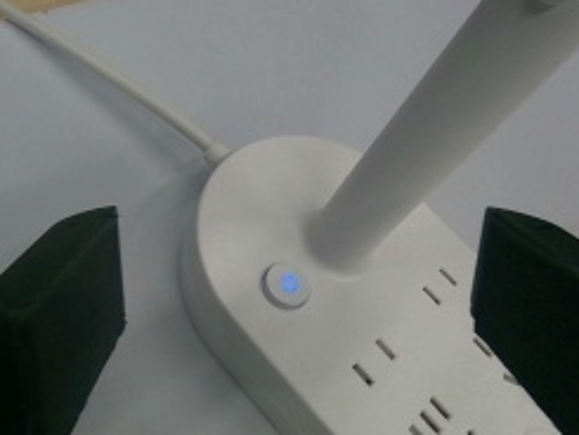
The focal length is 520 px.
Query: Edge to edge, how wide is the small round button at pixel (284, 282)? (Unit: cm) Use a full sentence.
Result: From the image, the width of the small round button at pixel (284, 282) is estimated at 1.5 centimetres.
